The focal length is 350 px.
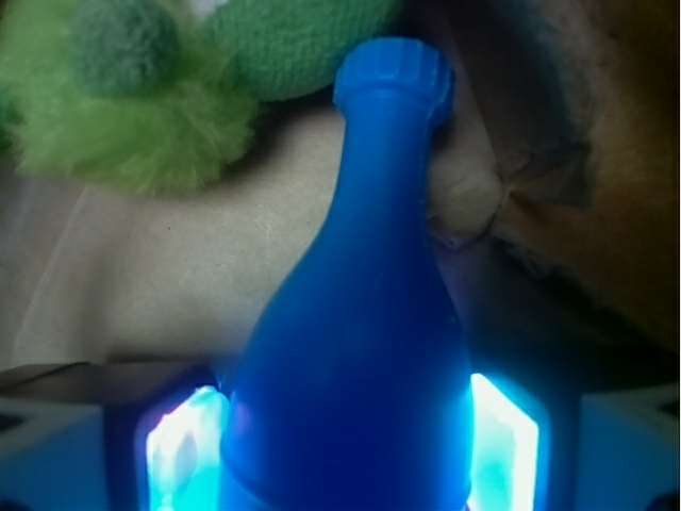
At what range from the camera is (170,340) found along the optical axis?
0.226ft

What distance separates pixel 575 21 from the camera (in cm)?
6.1

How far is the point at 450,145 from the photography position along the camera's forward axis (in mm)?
64

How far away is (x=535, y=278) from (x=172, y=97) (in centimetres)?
6.6

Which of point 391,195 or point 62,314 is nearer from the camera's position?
point 391,195

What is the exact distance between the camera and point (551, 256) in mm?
61

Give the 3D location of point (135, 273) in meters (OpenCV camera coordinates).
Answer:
(-0.038, 0.003, 0.070)

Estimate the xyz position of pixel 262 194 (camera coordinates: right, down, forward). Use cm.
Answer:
(-1.2, -1.3, 6.8)

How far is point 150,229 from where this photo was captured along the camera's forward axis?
0.231 ft

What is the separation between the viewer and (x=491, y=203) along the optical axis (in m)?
0.062

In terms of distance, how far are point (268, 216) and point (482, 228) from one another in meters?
0.040

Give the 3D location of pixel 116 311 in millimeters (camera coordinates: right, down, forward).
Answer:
(-42, 10, 70)

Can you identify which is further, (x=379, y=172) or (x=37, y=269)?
(x=37, y=269)

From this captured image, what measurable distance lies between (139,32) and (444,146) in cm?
5.1

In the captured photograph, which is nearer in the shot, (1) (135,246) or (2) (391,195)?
(2) (391,195)

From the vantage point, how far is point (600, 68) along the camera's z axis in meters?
0.061

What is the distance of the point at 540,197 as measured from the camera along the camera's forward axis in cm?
6.1

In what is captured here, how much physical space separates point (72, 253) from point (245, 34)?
58 millimetres

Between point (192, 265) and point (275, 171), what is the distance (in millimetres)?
25

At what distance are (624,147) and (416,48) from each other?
4.5 cm

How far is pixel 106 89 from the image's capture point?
4.1 centimetres
